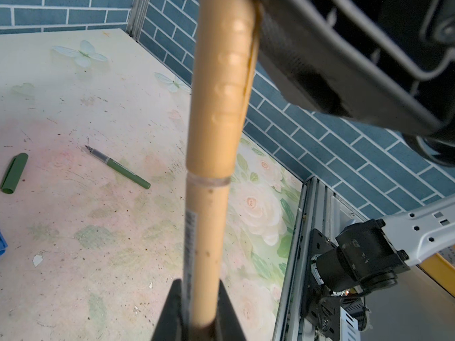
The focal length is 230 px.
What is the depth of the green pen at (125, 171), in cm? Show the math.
Physical size ≈ 12.4 cm
Edge pixels: (85, 146), (149, 187)
Size in pixels = √((149 - 85)² + (187 - 146)²) = 76 px
Distance from the camera = focal length × physical size / size in pixels = 230 × 12.4 / 76 = 37.5 cm
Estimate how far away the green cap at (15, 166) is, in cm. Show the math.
Physical size ≈ 5.8 cm
Edge pixels: (5, 193), (22, 152)
Size in pixels = √((22 - 5)² + (193 - 152)²) = 44 px
Distance from the camera = focal length × physical size / size in pixels = 230 × 5.8 / 44 = 30.3 cm
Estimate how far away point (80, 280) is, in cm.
27.1
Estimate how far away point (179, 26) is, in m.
0.697
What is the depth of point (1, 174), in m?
0.302
